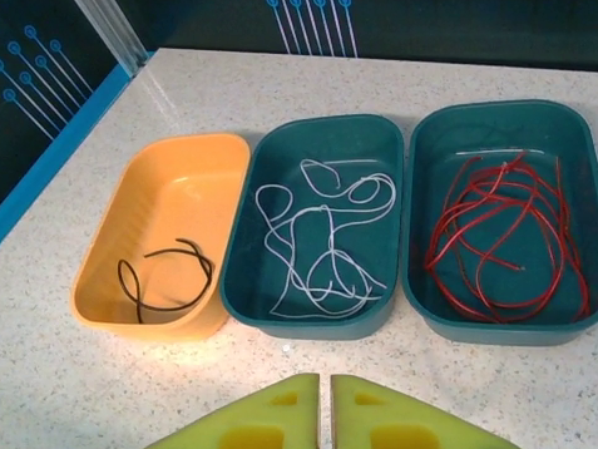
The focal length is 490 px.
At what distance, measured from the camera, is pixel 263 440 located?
2.84 inches

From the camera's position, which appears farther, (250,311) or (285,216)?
(285,216)

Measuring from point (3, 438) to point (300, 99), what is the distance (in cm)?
51.8

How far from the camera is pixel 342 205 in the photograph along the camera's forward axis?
54.3 centimetres

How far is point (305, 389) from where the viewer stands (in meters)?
0.084

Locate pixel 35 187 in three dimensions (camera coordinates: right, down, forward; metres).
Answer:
(-0.396, -0.056, 0.752)

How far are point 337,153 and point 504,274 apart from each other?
0.230 metres

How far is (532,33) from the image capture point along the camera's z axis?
557 mm

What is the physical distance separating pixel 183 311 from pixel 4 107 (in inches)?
17.66

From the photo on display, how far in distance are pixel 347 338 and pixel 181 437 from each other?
0.382 meters

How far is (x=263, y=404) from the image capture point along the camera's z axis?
0.258 ft

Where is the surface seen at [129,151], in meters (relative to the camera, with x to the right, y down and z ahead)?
(-0.243, -0.106, 0.716)

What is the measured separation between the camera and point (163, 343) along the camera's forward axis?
516mm

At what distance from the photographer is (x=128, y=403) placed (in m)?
0.488

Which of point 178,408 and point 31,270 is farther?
point 31,270

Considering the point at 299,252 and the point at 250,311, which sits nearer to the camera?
the point at 250,311

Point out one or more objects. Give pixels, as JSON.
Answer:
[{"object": "white cable", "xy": [326, 246]}, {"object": "red cable", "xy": [508, 240]}]

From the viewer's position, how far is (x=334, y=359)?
452mm
